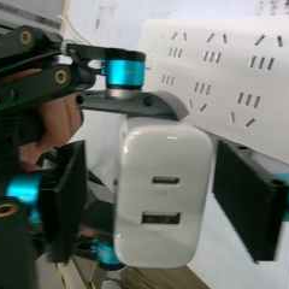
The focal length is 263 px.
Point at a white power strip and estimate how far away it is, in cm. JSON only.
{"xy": [279, 78], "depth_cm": 16.3}
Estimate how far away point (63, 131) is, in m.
0.170
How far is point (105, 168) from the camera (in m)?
0.374
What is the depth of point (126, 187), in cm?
6.4
